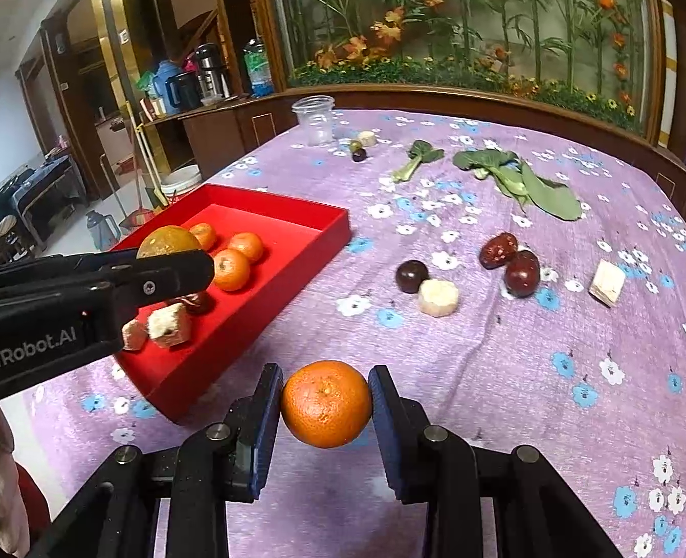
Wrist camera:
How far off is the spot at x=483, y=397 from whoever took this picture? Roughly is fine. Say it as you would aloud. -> one hundred seventy-eight millimetres
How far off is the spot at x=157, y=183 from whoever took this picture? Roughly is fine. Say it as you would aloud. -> one thousand nine hundred twenty millimetres
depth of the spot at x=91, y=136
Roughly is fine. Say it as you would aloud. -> two thousand four hundred forty-three millimetres
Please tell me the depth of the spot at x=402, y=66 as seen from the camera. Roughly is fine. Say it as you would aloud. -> one thousand one hundred forty-nine millimetres
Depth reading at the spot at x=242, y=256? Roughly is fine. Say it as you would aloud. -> two hundred sixty-three millimetres
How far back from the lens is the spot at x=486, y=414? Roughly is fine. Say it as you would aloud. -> one hundred sixty-nine millimetres
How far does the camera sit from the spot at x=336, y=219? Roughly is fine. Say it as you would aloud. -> two hundred eighty-two millimetres
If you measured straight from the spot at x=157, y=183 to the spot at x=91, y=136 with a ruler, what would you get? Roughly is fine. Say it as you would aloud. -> one thousand eight hundred fifty-three millimetres
